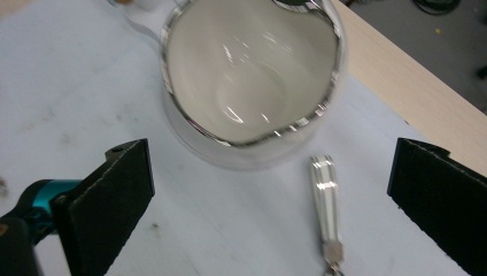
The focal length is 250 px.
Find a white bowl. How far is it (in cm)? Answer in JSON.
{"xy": [249, 74], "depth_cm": 24.4}
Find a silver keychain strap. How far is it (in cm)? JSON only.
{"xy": [324, 194], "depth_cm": 22.9}
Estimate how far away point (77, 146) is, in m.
0.246
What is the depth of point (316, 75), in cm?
18.2
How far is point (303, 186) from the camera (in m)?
0.232
